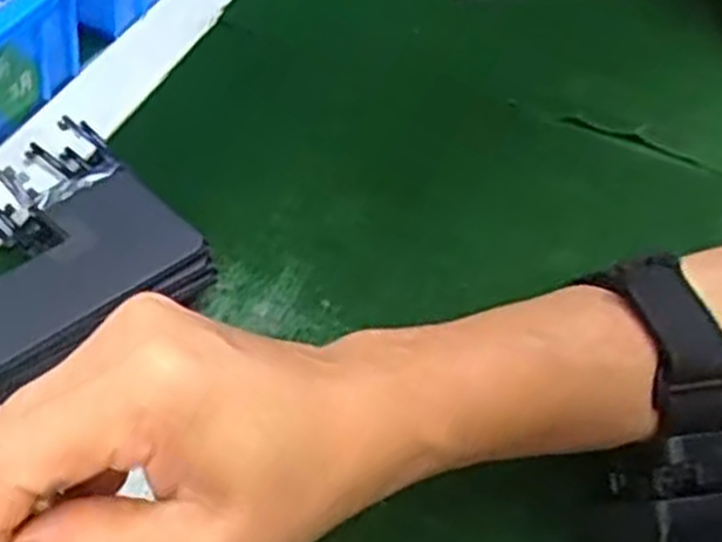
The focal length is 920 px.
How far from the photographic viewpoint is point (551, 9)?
560 millimetres

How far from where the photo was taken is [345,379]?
24.6 cm

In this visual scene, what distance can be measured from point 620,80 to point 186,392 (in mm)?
380

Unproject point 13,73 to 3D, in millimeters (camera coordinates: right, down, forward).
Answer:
(-161, -92, 418)

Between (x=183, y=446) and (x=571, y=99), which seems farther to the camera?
(x=571, y=99)

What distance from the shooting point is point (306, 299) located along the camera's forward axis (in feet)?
1.248

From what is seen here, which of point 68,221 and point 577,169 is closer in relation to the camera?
point 68,221

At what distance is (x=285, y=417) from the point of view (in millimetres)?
218

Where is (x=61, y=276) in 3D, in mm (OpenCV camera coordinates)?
(-114, 2, 338)

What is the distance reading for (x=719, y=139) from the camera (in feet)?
1.644

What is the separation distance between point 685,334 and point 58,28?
1.013 ft

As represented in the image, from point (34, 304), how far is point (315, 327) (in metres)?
0.111

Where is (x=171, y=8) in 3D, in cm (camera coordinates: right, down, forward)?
(-11.1, -15.1, 53.7)

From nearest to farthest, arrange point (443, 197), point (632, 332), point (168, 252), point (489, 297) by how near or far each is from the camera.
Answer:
point (632, 332), point (168, 252), point (489, 297), point (443, 197)

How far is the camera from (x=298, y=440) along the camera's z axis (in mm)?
219

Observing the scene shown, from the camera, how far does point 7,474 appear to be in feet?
0.639

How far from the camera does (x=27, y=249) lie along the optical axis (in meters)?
0.373

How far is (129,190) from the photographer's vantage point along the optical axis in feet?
1.234

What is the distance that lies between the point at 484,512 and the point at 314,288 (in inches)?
4.60

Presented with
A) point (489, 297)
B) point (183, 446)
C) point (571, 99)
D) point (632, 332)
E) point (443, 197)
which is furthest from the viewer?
point (571, 99)

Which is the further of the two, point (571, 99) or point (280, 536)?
point (571, 99)

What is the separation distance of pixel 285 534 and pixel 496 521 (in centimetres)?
12.4
